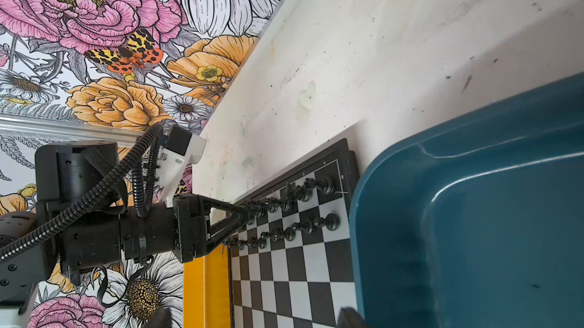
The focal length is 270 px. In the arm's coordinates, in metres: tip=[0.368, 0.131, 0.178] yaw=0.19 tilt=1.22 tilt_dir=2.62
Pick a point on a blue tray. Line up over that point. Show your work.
Blue tray: at (500, 248)
Spot straight below the gripper: (488, 281)
Gap right in the image ≈ 0.009 m
Gap up in the image ≈ 0.020 m
Image right, in the arm's axes = (cos(yaw), sin(yaw)) = (cos(0.19), sin(0.19)) = (0.982, 0.189)
Image up, in the arm's axes = (-sin(yaw), cos(yaw)) = (-0.189, 0.982)
Move = gap right × image right + gap up × image up = 0.009 × (0.982, 0.189) + 0.020 × (-0.189, 0.982) = (0.005, 0.021) m
New position = tip + move = (0.368, 0.131) + (0.005, 0.021) = (0.373, 0.152) m
Length of the move = √(0.005² + 0.021²) = 0.022 m
Lined up already (within 0.02 m)? 0.022 ≥ 0.02, so no
